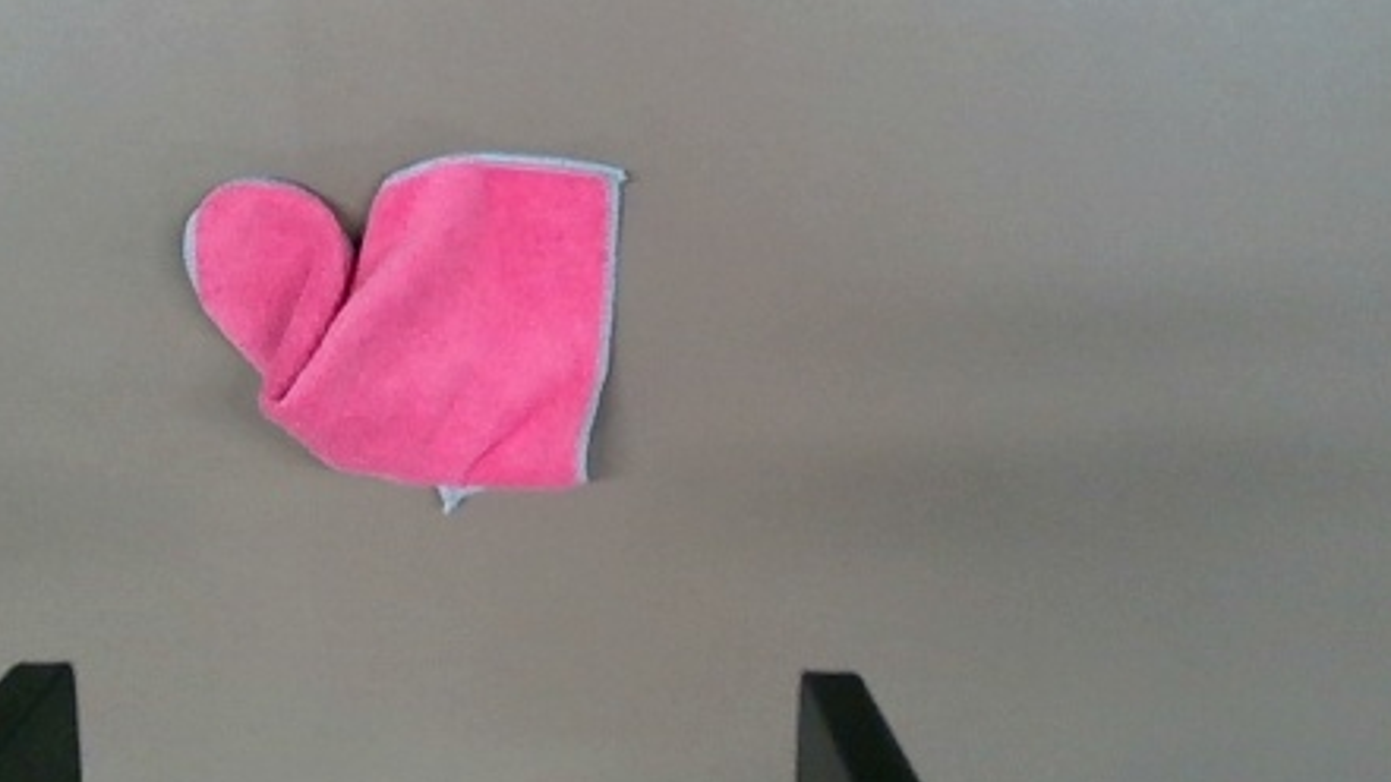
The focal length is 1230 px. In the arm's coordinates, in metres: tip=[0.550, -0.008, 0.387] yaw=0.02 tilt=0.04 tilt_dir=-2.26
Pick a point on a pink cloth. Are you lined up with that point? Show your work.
Pink cloth: at (436, 357)
Spot straight below the gripper: (520, 258)
Gap right in the image ~ -0.037 m
Gap up in the image ~ -0.042 m
Image right, in the arm's axes = (cos(yaw), sin(yaw)) = (cos(0.02), sin(0.02)) = (1.000, 0.020)
Image up, in the arm's axes = (-sin(yaw), cos(yaw)) = (-0.020, 1.000)
Move = gap right * image right + gap up * image up = -0.037 * (1.000, 0.020) + (-0.042) * (-0.020, 1.000) = (-0.036, -0.043) m
Target = tip + move = (0.550, -0.008) + (-0.036, -0.043) = (0.514, -0.051) m
Distance to move = sqrt((-0.036)**2 + (-0.043)**2) = 0.056 m
Lined up (within 0.02 m)? 0.056 >= 0.02, so no
